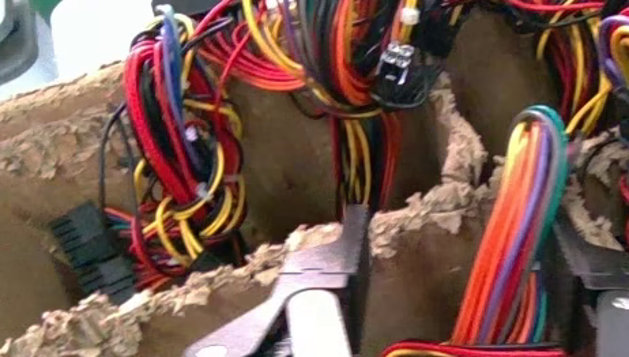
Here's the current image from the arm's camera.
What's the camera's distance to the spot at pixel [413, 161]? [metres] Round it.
0.24
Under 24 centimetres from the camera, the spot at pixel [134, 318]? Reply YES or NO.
YES
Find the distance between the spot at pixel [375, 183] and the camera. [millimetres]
243
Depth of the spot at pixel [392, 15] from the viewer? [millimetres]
206
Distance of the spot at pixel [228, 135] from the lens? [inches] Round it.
9
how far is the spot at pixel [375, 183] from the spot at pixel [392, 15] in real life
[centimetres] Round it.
7
